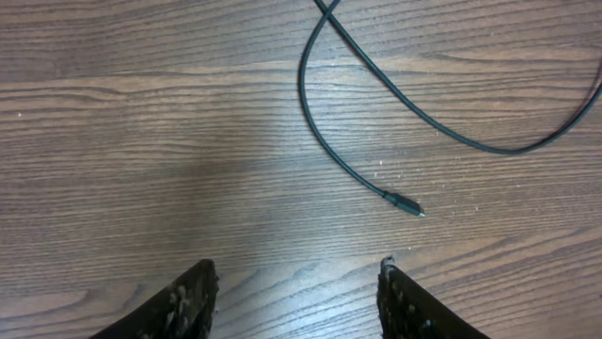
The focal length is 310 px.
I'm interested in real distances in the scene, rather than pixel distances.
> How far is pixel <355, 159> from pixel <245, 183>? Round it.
Close to 9 centimeters.
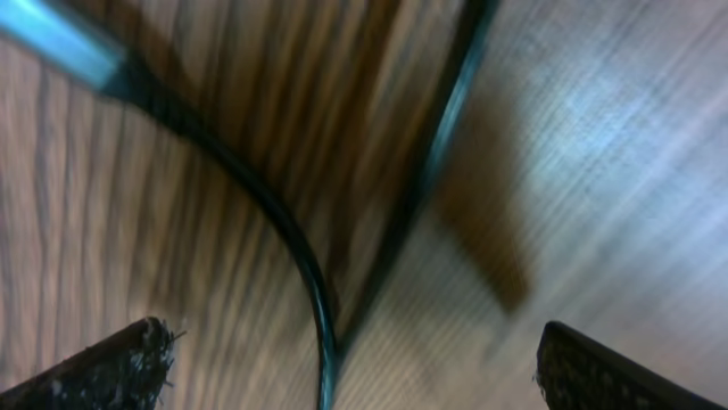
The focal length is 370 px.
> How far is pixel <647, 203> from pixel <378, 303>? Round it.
Close to 7 centimeters.
